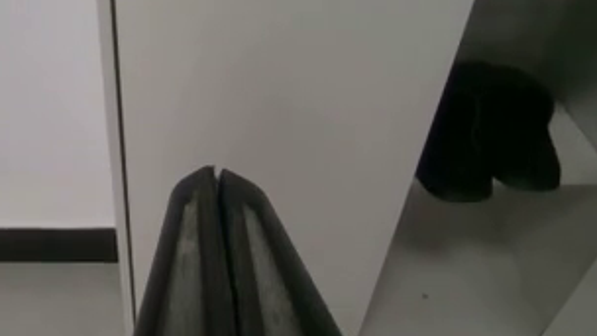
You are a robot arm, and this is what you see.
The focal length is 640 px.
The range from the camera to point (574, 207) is 72 centimeters.
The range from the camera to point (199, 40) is 42 centimeters.
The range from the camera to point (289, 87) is 46 centimeters.
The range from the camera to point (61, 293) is 84 centimeters.
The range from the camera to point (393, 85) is 47 centimeters.
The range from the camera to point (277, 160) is 50 centimeters.
